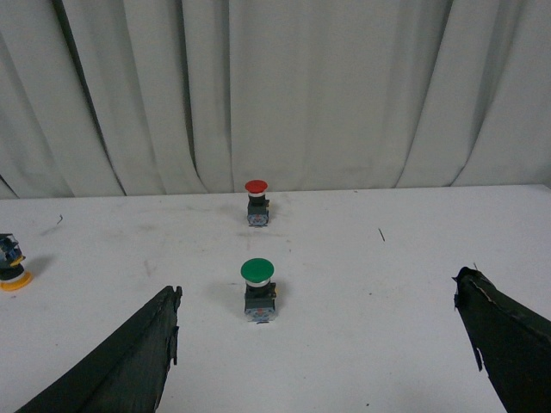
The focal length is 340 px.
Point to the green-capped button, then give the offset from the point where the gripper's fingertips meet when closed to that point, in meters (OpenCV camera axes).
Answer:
[259, 290], offset (-0.027, 0.070, 0.298)

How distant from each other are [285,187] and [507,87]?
432 mm

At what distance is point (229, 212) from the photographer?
0.65 metres

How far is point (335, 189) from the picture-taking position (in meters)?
0.72

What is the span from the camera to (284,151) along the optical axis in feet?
2.16

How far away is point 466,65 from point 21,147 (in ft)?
2.70

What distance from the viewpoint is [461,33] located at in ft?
1.76

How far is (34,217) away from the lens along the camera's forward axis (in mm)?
663

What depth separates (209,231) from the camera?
0.60 metres

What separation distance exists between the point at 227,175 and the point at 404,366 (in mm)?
468

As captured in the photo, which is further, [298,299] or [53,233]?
[53,233]

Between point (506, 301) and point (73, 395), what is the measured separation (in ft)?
0.32

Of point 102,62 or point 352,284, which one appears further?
point 102,62

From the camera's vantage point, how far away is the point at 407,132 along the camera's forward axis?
0.64 metres

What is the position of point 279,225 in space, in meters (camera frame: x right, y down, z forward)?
(0.006, 0.027, 0.612)

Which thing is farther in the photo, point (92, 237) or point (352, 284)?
point (92, 237)

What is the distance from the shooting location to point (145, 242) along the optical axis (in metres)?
0.58

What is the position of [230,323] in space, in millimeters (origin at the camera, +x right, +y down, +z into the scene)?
(-57, 141, 429)
